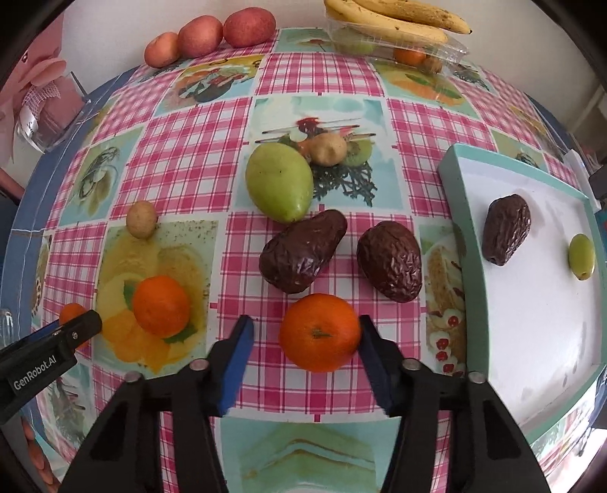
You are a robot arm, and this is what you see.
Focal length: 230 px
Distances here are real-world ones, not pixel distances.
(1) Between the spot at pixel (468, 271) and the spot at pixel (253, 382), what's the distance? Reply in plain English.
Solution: Roughly 14.5 cm in a straight line.
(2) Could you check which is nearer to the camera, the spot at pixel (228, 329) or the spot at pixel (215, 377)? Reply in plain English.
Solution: The spot at pixel (215, 377) is the nearer one.
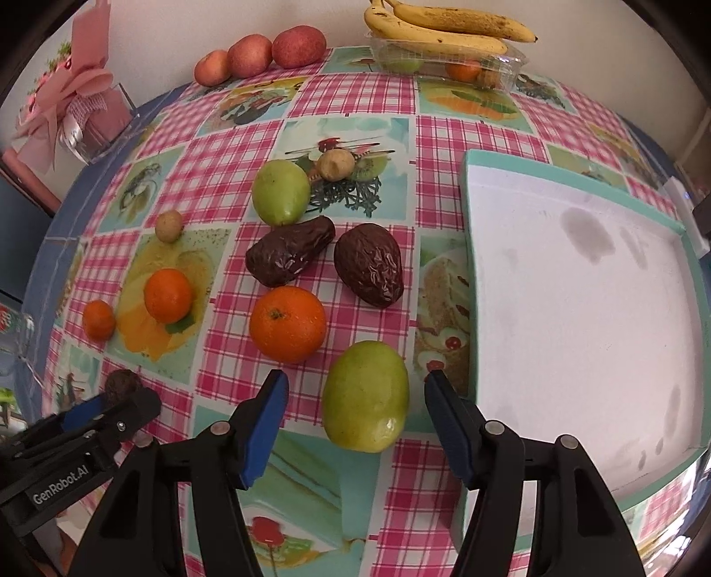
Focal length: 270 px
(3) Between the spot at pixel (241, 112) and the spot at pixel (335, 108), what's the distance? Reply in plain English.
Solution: Roughly 11.8 cm in a straight line.
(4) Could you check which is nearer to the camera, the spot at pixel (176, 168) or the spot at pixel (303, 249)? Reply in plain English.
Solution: The spot at pixel (303, 249) is the nearer one.
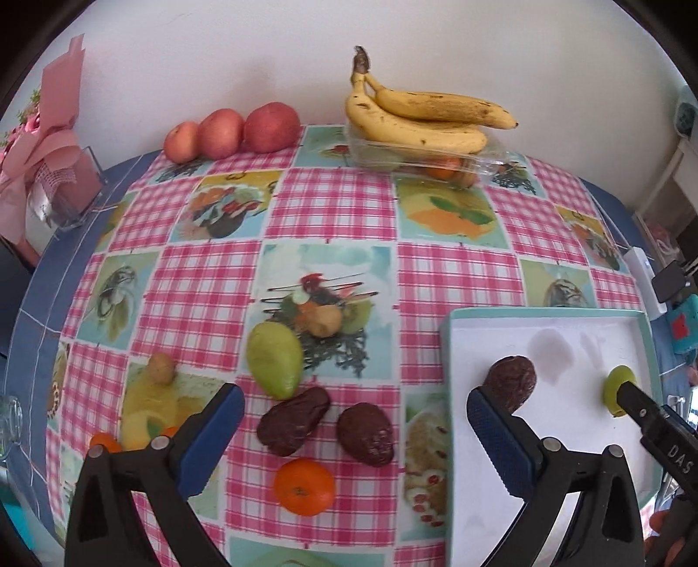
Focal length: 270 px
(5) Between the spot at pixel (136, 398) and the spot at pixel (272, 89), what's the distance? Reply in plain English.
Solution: Roughly 43.9 cm in a straight line.
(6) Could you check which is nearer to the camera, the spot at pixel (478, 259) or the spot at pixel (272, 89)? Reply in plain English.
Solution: The spot at pixel (478, 259) is the nearer one.
